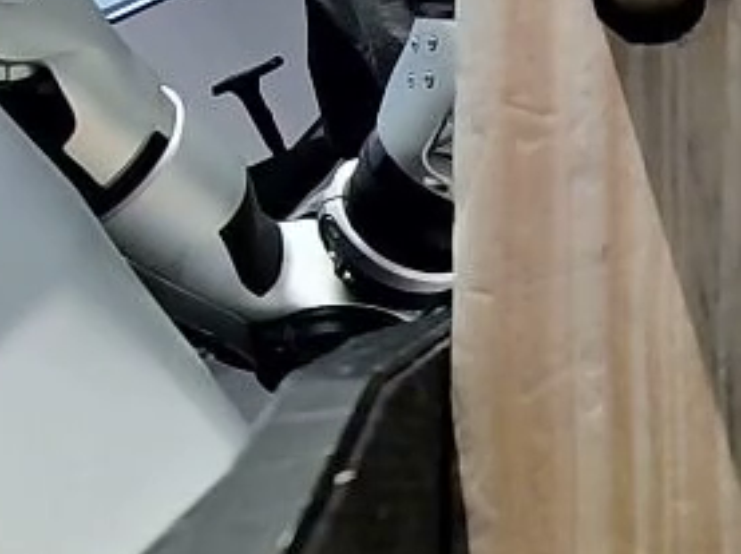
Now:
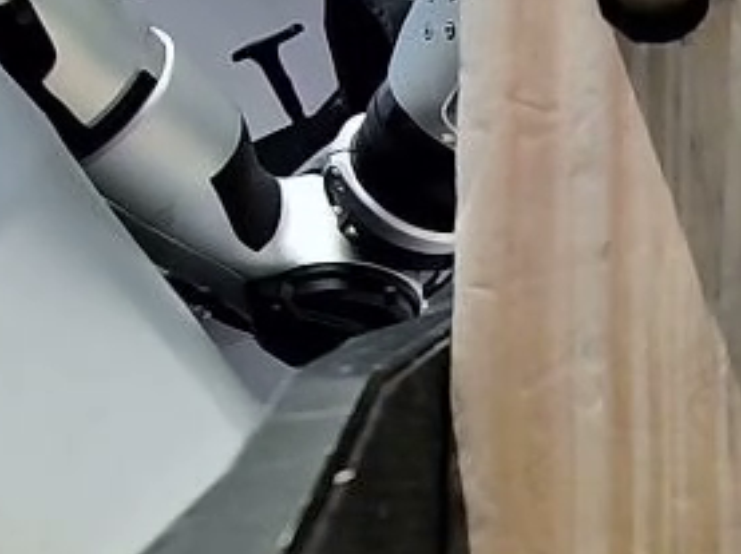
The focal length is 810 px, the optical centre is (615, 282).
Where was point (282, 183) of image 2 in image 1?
[282, 229]
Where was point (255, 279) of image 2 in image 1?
[259, 323]
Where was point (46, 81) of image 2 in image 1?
[67, 148]
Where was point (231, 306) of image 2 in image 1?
[233, 348]
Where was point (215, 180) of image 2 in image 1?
[223, 231]
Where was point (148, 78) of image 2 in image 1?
[160, 139]
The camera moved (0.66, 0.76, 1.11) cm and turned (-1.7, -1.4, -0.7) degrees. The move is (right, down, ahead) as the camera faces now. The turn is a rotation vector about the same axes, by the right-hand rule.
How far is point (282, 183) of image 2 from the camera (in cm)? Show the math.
Same point in image 1: (282, 229)
Lens distortion: small
Corrected for the turn = (282, 229) rotated by (1.7, 1.4, 0.7) degrees = (305, 202)
Disparity in x = 305 − 282 = 23 px
Pixels from centre = 305 − 615 = -310 px
Depth = (focal length × move right − pixels from centre × move ahead) ÷ disparity = (810 × 0.66 − (-310) × 1.11) ÷ 23 = (534.6 − (-344.1)) ÷ 23 = 878.7 ÷ 23 = 38.2 cm
